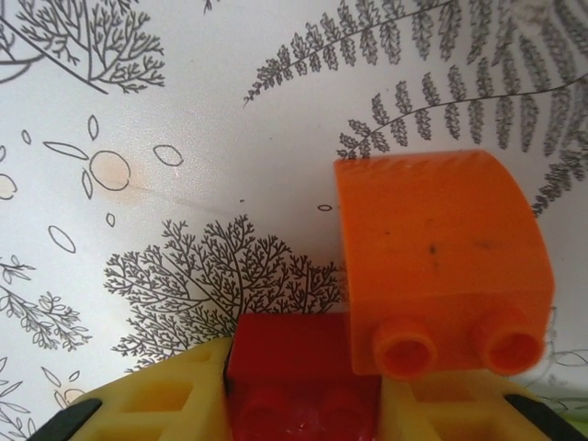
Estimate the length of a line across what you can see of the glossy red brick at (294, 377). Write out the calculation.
Actual size ≈ 3.1 cm
Endpoints: (223, 377), (378, 377)
Size in pixels = 378 - 223 = 155 px
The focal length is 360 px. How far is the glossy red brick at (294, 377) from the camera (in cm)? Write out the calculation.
Distance = focal length · actual size / size in pixels = 360 · 3.1 / 155 = 7.2 cm
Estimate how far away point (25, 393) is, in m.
0.104
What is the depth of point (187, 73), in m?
0.070
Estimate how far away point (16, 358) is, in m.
0.099
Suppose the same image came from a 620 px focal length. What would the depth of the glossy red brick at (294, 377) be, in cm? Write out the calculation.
Distance = focal length · actual size / size in pixels = 620 · 3.1 / 155 = 12.4 cm
